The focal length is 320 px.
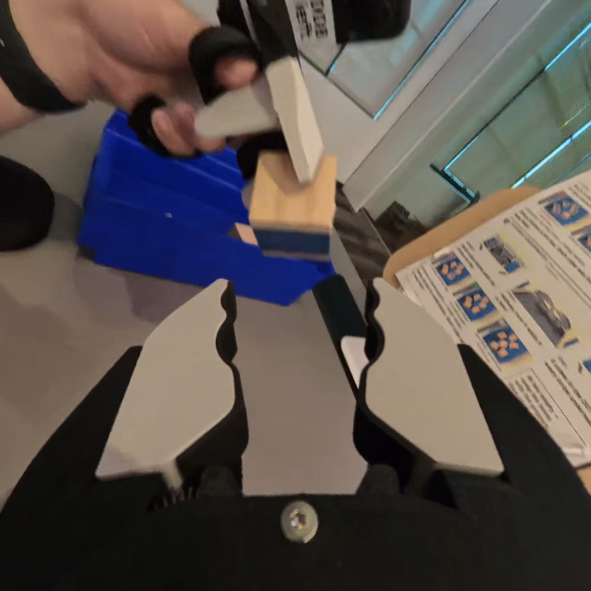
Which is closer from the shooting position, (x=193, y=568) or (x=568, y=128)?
(x=193, y=568)

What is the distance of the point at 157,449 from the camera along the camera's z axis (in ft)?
0.214

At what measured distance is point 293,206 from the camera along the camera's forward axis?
0.150 metres

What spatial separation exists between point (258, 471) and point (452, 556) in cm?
31.0

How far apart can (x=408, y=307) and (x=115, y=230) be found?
30.7 cm

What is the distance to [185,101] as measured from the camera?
0.691 ft

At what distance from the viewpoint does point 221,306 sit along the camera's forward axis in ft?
0.365

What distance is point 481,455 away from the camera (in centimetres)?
6.2

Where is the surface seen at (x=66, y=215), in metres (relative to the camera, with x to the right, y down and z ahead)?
(-0.259, -0.091, 0.369)

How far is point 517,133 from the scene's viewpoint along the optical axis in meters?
4.002

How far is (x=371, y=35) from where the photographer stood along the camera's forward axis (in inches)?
8.62

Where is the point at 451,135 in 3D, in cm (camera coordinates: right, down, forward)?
(156.6, -159.5, 316.3)

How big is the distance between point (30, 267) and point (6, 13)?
20.2 cm

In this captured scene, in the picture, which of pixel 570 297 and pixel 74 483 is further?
pixel 570 297

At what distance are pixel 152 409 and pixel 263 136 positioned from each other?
0.195 m

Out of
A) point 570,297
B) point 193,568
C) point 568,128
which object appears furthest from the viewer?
point 568,128

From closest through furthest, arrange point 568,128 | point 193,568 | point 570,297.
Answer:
1. point 193,568
2. point 570,297
3. point 568,128

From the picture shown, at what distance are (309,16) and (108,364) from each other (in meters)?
0.319

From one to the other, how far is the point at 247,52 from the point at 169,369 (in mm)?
157

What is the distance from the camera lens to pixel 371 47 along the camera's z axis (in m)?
2.718

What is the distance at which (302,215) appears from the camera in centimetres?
14.9

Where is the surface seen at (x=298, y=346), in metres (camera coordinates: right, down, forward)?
(0.005, 0.075, 0.466)

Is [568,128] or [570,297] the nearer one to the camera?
[570,297]
